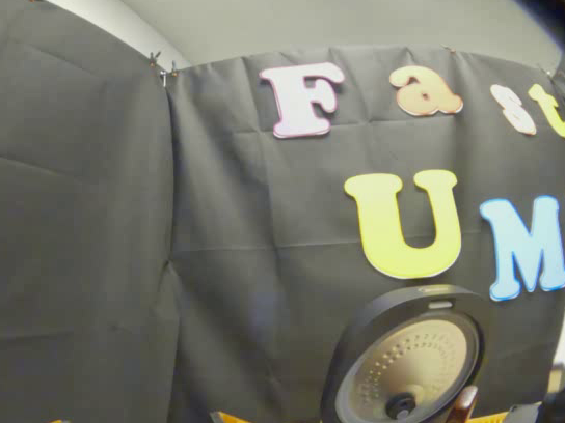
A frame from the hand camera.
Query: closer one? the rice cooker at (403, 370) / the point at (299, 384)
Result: rice cooker at (403, 370)
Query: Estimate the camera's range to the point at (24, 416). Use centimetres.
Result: 35.8
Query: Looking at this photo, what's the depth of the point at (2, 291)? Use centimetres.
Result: 41.3
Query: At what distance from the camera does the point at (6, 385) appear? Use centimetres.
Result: 35.3
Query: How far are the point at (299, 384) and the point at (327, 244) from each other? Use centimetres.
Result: 46.7
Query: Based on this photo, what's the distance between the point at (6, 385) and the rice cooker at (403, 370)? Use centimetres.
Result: 66.1
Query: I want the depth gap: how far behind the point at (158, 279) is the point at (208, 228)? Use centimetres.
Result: 13.8
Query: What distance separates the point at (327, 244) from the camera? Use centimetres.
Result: 98.5
